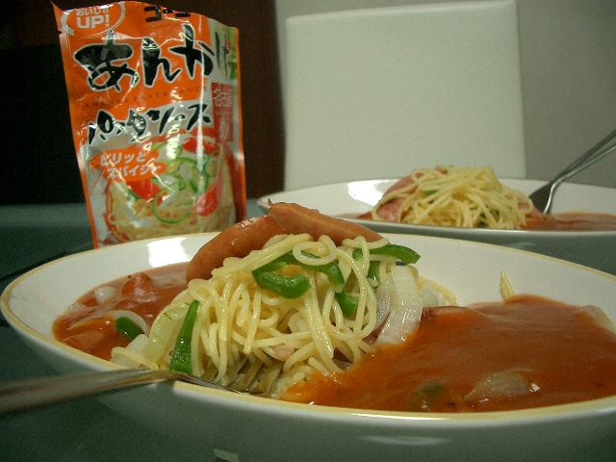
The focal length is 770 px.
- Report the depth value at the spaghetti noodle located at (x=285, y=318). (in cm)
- 34.3cm
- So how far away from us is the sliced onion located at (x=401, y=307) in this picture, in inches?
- 13.2in
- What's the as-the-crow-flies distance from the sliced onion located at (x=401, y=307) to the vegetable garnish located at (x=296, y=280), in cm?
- 4.8cm
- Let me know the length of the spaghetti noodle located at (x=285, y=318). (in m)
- 0.147m
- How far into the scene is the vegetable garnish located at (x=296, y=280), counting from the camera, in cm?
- 33.0cm
